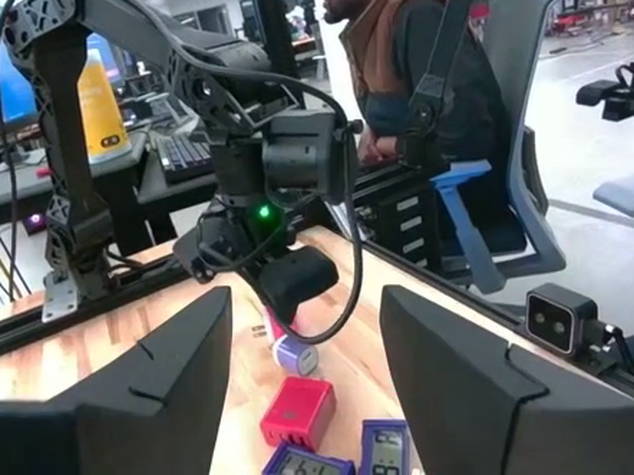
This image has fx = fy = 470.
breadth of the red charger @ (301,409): 0.048 m
